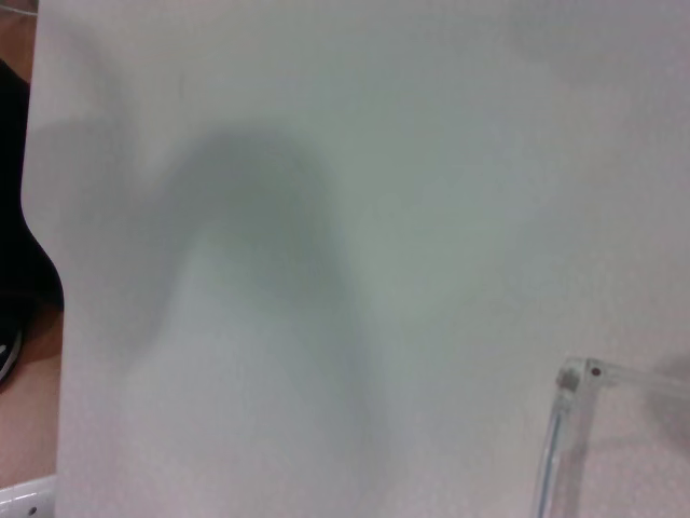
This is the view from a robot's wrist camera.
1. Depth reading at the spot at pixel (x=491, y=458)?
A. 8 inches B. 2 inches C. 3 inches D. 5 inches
A. 8 inches
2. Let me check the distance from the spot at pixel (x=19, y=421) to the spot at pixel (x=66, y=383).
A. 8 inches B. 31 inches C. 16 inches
B. 31 inches
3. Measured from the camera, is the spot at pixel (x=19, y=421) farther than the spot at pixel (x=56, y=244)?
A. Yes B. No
A. Yes
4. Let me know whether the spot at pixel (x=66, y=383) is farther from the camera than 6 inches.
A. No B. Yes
B. Yes
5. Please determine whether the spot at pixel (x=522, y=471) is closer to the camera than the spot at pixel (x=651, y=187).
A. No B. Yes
B. Yes
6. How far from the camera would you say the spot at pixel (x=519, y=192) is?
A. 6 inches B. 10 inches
B. 10 inches
